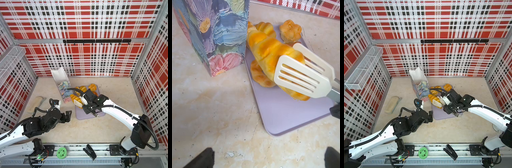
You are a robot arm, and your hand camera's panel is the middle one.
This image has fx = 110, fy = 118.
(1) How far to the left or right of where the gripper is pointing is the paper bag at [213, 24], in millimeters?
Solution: 99 millimeters left
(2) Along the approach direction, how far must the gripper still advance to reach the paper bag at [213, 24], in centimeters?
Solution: 17.5 centimeters
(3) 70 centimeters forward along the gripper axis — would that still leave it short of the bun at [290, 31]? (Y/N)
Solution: N
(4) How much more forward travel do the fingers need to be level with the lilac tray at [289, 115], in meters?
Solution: 0.207 meters
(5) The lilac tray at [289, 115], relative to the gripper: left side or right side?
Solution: right
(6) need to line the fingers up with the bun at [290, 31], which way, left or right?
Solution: right
